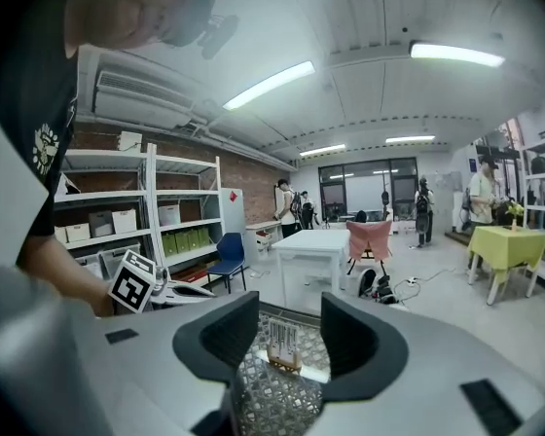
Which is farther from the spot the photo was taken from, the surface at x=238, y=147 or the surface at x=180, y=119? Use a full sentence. Measured from the camera, the farther of the surface at x=238, y=147 and the surface at x=180, y=119 is the surface at x=238, y=147.
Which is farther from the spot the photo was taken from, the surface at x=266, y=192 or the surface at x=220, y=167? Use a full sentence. Measured from the camera, the farther of the surface at x=266, y=192 and the surface at x=220, y=167 is the surface at x=266, y=192.
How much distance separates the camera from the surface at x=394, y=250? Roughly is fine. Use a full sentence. The surface at x=394, y=250 lies at roughly 8 ft from the camera.
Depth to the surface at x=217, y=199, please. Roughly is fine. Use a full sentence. The surface at x=217, y=199 appears at a camera distance of 7 ft.
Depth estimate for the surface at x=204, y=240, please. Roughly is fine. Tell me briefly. The surface at x=204, y=240 sits 7 ft from the camera.
